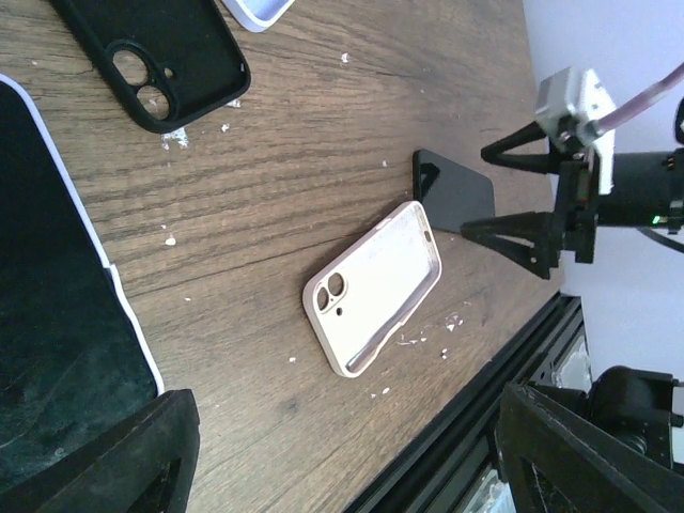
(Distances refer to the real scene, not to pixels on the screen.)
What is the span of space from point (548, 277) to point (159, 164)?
0.288 metres

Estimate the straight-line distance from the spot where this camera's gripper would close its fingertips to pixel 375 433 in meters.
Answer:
0.236

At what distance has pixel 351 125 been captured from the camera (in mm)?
316

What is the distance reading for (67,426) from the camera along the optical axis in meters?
0.160

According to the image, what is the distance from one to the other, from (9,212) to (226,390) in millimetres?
128

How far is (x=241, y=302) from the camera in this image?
0.235 metres

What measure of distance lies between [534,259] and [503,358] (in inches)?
7.93

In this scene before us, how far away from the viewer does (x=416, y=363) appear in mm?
355

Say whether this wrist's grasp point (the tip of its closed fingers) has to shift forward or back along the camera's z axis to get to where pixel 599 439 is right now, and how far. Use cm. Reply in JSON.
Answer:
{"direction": "back", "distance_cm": 2.9}

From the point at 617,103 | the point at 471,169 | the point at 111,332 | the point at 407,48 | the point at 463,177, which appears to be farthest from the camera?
the point at 617,103

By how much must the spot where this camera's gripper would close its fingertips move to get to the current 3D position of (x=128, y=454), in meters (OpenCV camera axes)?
(-0.035, -0.004, -0.029)

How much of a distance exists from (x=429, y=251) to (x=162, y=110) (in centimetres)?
24.4

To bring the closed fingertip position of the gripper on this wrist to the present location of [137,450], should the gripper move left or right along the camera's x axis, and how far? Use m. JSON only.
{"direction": "left", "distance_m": 0.035}

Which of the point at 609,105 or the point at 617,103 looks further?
the point at 617,103

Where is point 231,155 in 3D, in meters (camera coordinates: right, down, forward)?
(-0.065, -0.059, 0.237)

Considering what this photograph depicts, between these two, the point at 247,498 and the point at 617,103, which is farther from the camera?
the point at 617,103

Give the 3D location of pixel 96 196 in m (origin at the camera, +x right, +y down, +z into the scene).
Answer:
(-0.111, -0.029, 0.185)

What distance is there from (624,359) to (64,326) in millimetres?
818

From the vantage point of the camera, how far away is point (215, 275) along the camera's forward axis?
8.85 inches

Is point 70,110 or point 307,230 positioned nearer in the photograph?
point 70,110

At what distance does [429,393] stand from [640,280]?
1.672 feet

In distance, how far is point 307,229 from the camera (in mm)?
276

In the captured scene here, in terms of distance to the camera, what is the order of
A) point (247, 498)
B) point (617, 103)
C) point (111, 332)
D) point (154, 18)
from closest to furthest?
point (111, 332)
point (154, 18)
point (247, 498)
point (617, 103)

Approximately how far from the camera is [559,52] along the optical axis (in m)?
0.654

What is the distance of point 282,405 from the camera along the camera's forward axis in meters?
0.250

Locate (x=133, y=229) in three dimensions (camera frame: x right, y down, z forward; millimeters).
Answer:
(-100, -15, 195)

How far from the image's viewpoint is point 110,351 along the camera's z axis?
174 millimetres
